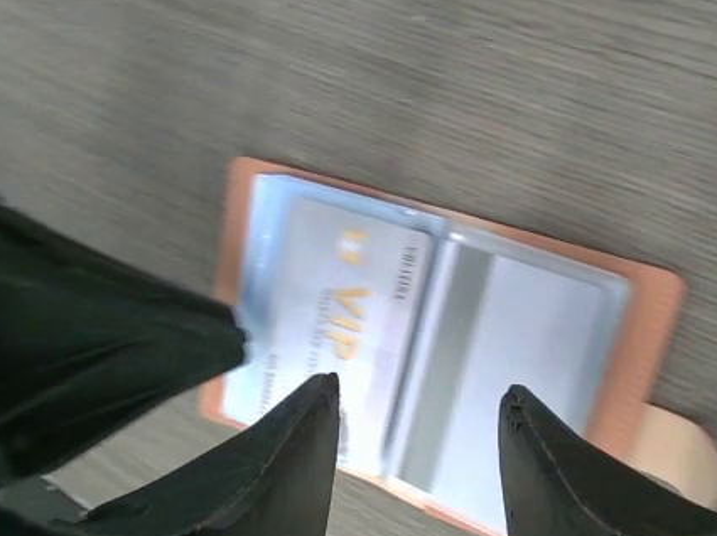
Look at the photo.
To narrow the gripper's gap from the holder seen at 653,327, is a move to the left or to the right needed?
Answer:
Right.
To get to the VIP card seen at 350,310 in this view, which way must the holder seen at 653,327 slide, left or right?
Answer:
Left.
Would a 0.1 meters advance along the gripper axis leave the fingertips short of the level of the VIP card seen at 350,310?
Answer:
No.
